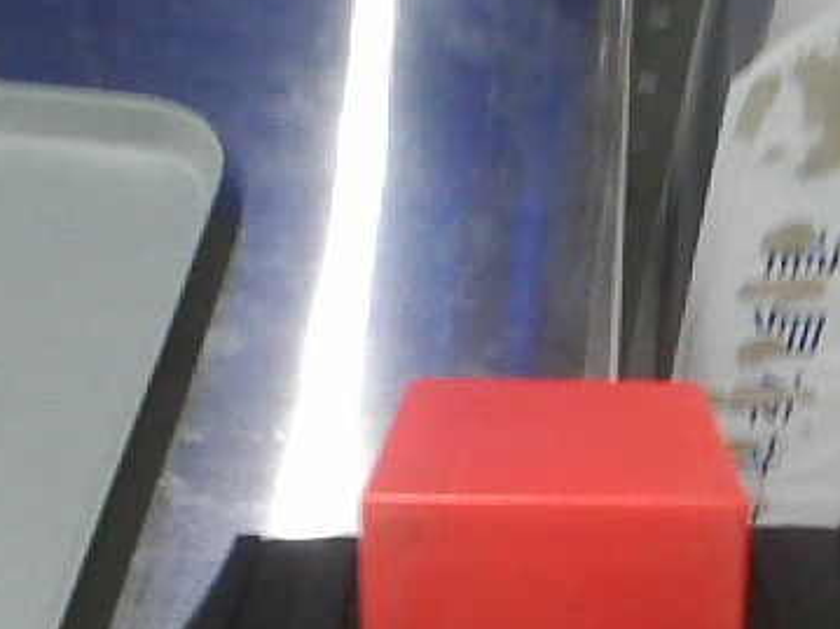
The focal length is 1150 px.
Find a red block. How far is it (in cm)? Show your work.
Position in the image: (555, 545)
Edges: (360, 604), (744, 610)
Size in pixels = √((744 − 360)² + (610 − 604)²) = 384 px
Physical size ≈ 3.3 cm
Depth = focal length × physical size ÷ size in pixels = 1150 × 3.3 ÷ 384 = 9.9 cm
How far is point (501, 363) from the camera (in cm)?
35.1
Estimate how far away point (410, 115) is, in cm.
42.2
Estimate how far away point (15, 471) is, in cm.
31.1
